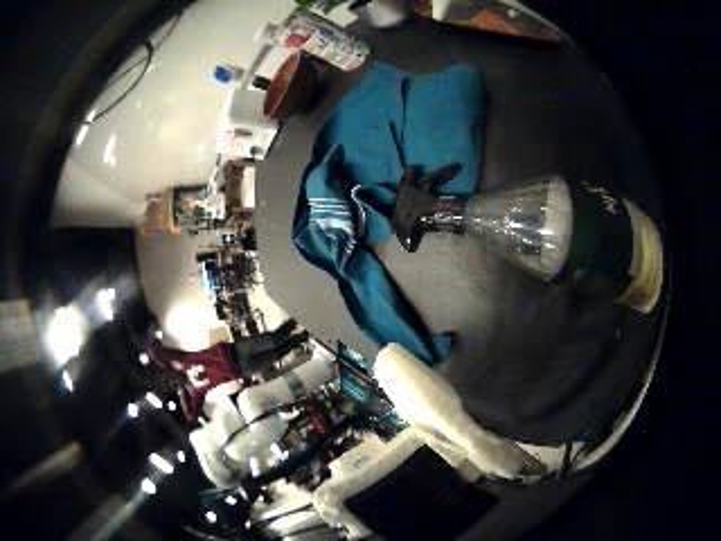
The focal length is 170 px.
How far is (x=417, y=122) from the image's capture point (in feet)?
0.53

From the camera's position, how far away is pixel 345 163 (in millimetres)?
225

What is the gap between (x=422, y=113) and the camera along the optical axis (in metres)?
0.15

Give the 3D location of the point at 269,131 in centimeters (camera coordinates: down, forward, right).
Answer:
(-41.8, 40.7, -27.5)

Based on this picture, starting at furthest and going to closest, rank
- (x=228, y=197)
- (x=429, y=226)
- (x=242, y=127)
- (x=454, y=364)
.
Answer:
(x=228, y=197) → (x=242, y=127) → (x=454, y=364) → (x=429, y=226)

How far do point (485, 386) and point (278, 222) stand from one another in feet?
1.97

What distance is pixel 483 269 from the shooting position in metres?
0.16

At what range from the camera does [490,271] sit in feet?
0.50

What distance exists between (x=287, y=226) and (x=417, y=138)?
1.272ft

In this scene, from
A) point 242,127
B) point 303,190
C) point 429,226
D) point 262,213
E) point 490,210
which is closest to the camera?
point 490,210

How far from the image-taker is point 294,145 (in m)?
0.38

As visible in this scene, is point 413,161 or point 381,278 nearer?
point 413,161

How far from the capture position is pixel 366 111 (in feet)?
0.68

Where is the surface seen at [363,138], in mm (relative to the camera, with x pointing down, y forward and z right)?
(-186, 214, 9)

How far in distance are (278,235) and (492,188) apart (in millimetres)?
528

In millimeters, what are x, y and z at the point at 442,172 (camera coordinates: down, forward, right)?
(-90, 141, 82)

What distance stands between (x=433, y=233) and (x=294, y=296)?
1.372 feet

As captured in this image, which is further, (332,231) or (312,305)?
(312,305)

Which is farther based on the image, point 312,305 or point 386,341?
point 312,305

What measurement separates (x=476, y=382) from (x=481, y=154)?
0.27 m

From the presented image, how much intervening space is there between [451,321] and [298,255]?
0.37 metres

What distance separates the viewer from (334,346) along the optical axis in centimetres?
37.4

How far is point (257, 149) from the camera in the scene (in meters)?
0.46
